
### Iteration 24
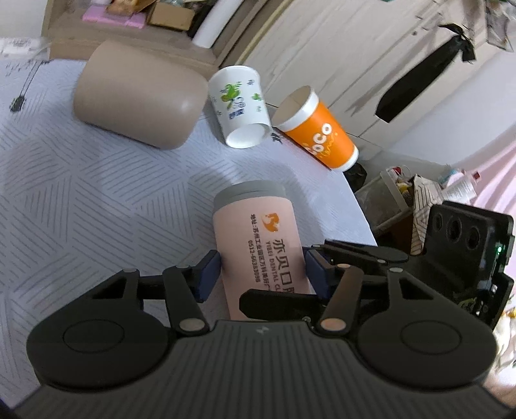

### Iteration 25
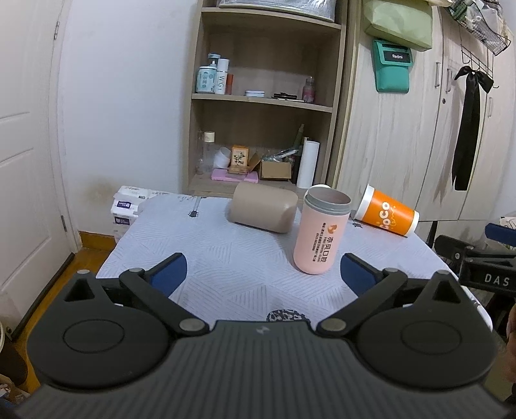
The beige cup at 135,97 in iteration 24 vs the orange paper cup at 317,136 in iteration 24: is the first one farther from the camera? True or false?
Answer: false
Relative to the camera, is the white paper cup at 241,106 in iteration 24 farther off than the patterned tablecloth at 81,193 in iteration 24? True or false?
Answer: true
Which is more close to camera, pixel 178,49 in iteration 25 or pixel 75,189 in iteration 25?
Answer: pixel 178,49 in iteration 25
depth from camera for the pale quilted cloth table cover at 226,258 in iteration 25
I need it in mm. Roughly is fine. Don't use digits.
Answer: three hundred forty-one millimetres
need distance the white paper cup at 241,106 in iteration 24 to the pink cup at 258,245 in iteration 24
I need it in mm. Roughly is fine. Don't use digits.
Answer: one hundred sixty-one millimetres
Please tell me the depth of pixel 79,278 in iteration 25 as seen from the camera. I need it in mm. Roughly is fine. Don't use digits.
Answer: seventy-three millimetres
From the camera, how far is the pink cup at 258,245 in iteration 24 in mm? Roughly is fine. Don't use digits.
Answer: one hundred forty millimetres
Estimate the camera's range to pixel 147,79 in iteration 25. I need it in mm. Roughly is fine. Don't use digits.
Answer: nine hundred forty-five millimetres
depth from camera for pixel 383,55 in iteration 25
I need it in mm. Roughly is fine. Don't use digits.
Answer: five hundred sixty-eight millimetres
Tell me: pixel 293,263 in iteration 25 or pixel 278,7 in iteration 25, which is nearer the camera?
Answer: pixel 293,263 in iteration 25
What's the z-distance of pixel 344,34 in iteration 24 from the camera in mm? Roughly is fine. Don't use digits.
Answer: five hundred seven millimetres
